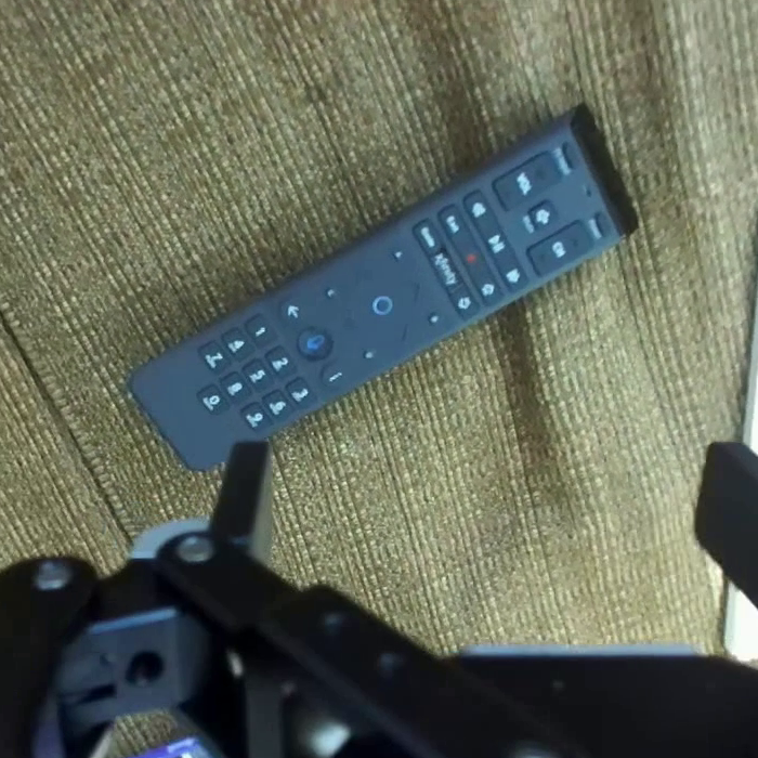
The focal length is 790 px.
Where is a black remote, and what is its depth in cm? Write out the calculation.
Location: (382, 288)
Edges: (160, 434), (611, 167)
Span in pixels = √((611 − 160)² + (434 − 167)²) = 524 px
Physical span ≈ 17.8 cm
Distance = focal length × physical span ÷ span in pixels = 790 × 17.8 ÷ 524 = 26.8 cm
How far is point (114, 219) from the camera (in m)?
0.277
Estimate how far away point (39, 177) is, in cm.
27.3
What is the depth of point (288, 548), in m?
0.315
